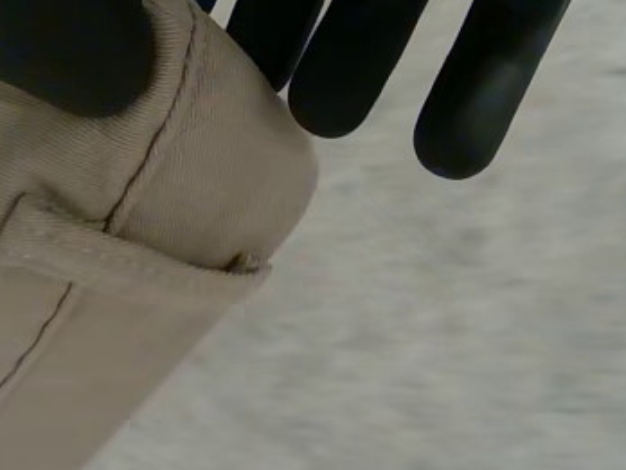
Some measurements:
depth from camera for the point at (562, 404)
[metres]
0.544 m
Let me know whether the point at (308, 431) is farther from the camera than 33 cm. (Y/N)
Y
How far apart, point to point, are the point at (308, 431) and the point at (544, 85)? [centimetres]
32.8 cm
